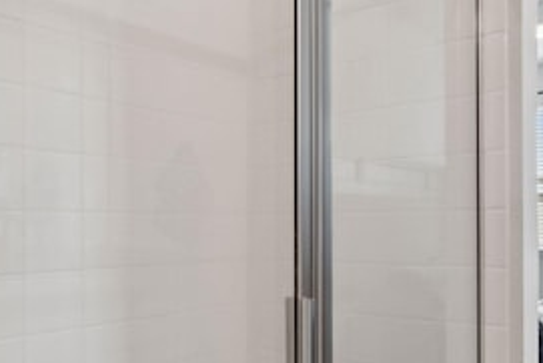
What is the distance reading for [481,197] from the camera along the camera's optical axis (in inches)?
60.8

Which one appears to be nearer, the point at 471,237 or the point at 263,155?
the point at 263,155

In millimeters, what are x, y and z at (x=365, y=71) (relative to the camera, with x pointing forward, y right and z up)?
(1252, 200, 227)

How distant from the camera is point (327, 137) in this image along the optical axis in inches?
44.4

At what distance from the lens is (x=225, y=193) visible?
1271 mm

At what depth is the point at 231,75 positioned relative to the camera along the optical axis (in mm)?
1302

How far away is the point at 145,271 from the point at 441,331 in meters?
0.71

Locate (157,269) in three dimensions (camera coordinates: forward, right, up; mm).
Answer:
(1337, -237, -192)

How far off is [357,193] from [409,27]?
451mm

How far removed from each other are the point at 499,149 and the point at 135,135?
895mm

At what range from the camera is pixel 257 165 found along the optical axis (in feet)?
3.92

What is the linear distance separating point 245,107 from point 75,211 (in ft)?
1.32

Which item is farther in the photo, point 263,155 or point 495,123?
point 495,123

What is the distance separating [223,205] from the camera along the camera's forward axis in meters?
1.27

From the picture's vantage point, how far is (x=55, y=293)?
1277 mm

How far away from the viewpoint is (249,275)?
1.21 metres

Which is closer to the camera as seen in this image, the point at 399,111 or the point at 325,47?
the point at 325,47

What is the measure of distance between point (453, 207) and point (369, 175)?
0.34 meters

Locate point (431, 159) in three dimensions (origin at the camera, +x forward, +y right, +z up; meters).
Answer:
(1.41, 0.39, 0.05)

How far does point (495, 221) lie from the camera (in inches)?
59.6

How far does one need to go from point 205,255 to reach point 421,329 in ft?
1.75
